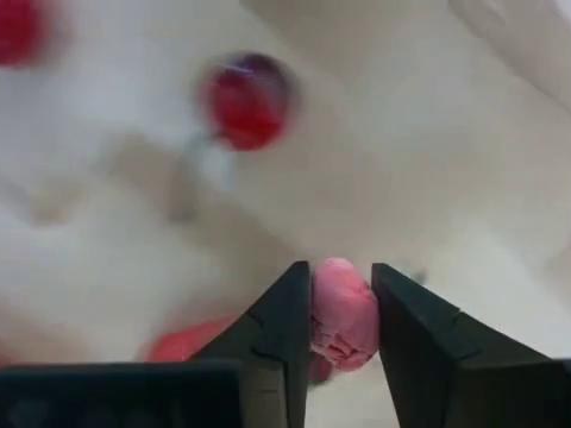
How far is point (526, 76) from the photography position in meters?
0.106

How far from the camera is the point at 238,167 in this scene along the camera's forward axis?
11.6cm

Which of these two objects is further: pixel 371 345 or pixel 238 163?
pixel 238 163

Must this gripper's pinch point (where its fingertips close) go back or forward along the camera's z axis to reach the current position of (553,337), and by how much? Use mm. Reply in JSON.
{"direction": "forward", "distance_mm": 23}

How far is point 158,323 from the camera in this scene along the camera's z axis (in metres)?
0.133

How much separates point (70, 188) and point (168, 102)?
0.040 m

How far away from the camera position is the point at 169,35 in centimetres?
10.6

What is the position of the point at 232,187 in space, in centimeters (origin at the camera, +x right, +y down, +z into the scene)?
(-1.6, -0.8, 11.8)

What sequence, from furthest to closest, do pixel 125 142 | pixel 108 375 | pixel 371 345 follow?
1. pixel 125 142
2. pixel 371 345
3. pixel 108 375

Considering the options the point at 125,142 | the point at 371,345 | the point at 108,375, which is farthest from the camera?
the point at 125,142

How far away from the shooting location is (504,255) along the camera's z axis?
122 mm

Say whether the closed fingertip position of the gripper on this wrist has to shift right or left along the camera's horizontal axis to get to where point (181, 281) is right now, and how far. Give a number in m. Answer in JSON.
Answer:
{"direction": "left", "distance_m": 0.052}

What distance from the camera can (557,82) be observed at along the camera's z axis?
0.106m

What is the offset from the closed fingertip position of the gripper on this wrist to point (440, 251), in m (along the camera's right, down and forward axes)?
(0.032, -0.007, 0.014)

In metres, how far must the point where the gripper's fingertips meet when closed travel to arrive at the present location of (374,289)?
0.010

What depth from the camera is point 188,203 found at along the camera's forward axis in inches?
4.71

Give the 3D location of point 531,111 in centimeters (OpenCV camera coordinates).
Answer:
(7.2, -3.0, 10.8)

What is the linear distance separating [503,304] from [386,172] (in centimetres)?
6.4

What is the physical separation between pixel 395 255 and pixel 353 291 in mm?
32

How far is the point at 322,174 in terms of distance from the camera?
4.56 inches

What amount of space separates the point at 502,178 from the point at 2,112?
14.7 centimetres

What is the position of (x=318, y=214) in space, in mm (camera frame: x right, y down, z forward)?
(10, 0, 120)

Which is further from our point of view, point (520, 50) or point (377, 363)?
point (377, 363)

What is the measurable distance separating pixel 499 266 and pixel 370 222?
0.047 meters

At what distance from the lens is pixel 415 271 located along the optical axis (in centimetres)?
12.5

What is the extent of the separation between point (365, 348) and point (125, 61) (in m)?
0.099

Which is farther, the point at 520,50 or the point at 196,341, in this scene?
the point at 196,341
